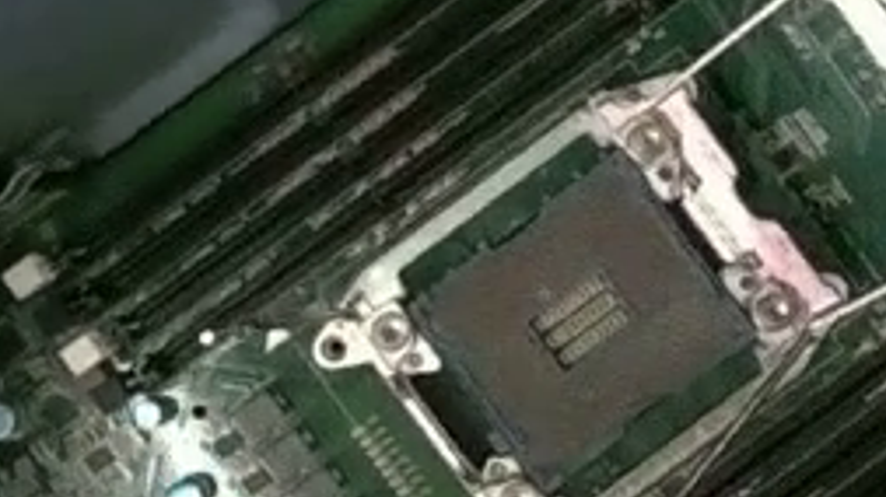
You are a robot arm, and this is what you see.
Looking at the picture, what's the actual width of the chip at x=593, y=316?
About 6.6 cm.

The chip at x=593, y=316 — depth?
About 30.4 cm.

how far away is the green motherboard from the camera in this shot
About 29.8 cm.

